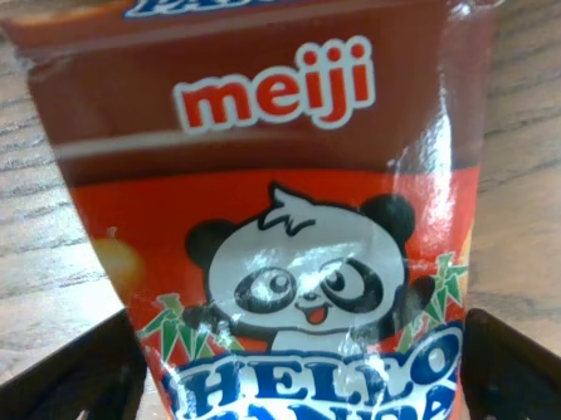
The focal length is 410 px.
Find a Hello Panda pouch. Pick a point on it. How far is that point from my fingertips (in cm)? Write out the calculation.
Where the fingertips would meet: at (300, 341), depth ~ 9.5 cm
Hello Panda pouch: at (259, 101), depth ~ 4.9 cm
Ahead = object depth - fingertip depth = 4.9 - 9.5 = -4.6 cm
Right of the fingertips ~ -0.5 cm
Down from the fingertips ~ -4.6 cm
Total distance = sqrt(ahead**2 + right**2 + down**2) = sqrt((-4.6)**2 + (-0.5)**2 + (-4.6)**2) = 6.5 cm
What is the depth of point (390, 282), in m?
0.061
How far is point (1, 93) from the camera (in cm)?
8.5
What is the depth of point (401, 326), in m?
0.065
